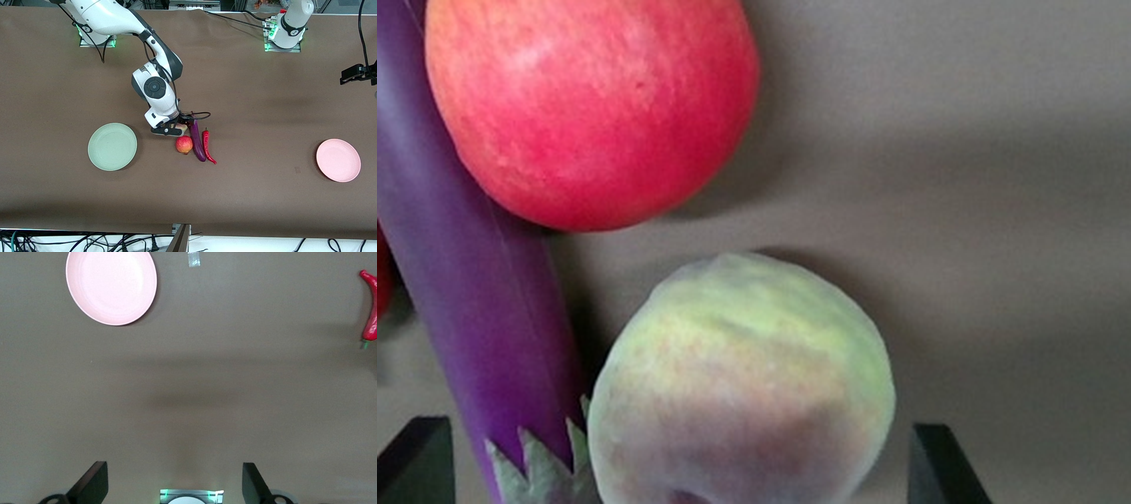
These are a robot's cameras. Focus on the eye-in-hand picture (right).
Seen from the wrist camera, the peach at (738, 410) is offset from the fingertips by 1 centimetre to the right.
